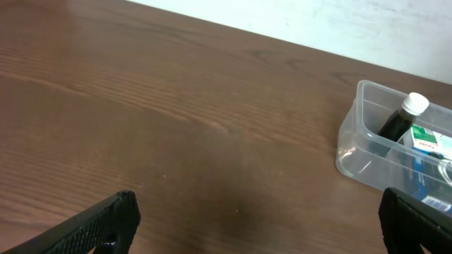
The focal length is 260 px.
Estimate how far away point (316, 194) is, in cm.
35.5
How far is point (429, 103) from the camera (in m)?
0.393
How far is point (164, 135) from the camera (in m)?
0.374
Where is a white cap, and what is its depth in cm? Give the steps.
Pixel: (416, 103)
Edges: (409, 112), (421, 95)
Size in pixels = sqrt((421 - 409)**2 + (112 - 95)**2) = 21 px
True size ~ 2.9 cm
Depth = focal length * true size / size in pixels = 260 * 2.9 / 21 = 35.9 cm
